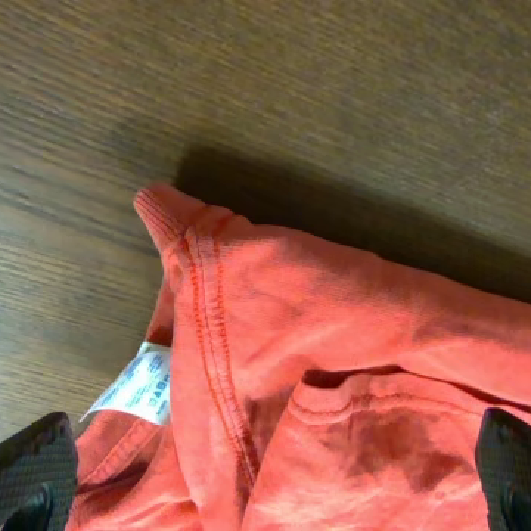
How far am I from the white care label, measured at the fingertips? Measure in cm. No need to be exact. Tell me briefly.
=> 8 centimeters, roughly.
